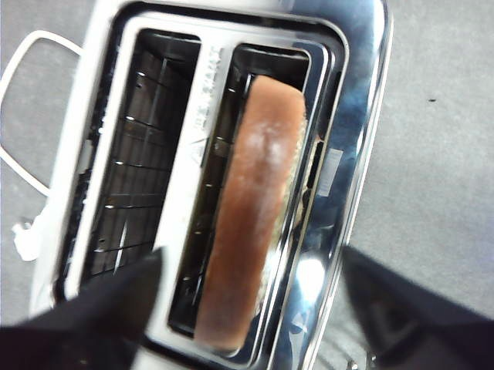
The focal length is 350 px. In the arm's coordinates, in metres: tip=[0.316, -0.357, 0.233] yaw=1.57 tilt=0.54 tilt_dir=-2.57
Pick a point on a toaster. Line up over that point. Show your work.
Toaster: pixel (167, 69)
Going straight down, the gripper lands at: (327, 236)
Gap right in the picture ≈ -0.076 m
Gap up in the picture ≈ 0.110 m
Picture right, in the arm's axes = (cos(yaw), sin(yaw)) = (cos(1.57), sin(1.57)) = (0.001, 1.000)
Picture up, in the arm's axes = (-sin(yaw), cos(yaw)) = (-1.000, 0.001)
Move = gap right * picture right + gap up * picture up = -0.076 * (0.001, 1.000) + 0.110 * (-1.000, 0.001) = (-0.110, -0.076) m
Goal = tip + move = (0.316, -0.357) + (-0.110, -0.076) = (0.206, -0.433) m
Length of the move = sqrt((-0.110)^2 + (-0.076)^2) = 0.134 m
Lined up before moving (within 0.02 m)? 0.134 >= 0.02, so no
